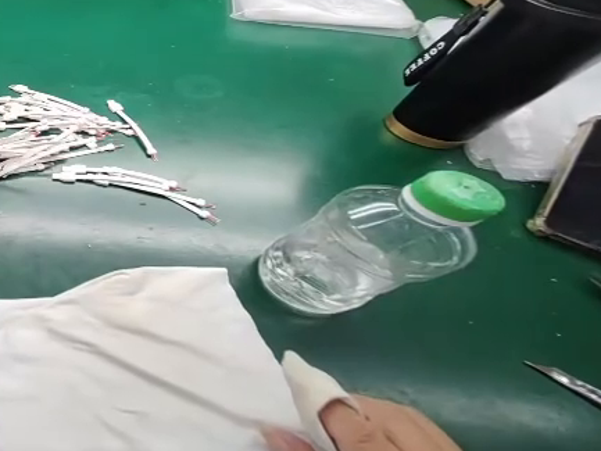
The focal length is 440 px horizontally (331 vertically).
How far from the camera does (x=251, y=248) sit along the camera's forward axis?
15.27 inches

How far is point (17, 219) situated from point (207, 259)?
0.487 feet

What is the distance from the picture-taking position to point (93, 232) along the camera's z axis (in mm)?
338

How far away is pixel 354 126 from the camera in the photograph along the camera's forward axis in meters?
0.541

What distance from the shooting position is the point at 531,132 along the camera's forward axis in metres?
0.551

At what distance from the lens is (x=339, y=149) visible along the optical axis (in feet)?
1.673

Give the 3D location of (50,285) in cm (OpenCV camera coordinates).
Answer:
(-15.3, 6.7, 29.8)

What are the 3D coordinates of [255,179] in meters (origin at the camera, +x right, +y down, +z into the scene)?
(-0.029, -0.048, 0.438)

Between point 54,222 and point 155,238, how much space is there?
7.9 cm

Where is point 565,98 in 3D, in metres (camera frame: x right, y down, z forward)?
(0.216, -0.160, 0.560)

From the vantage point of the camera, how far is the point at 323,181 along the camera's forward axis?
1.553ft

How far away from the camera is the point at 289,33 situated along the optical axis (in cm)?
64.1

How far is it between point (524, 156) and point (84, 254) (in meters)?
0.418

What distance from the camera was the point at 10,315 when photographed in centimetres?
27.1

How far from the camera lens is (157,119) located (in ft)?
1.432
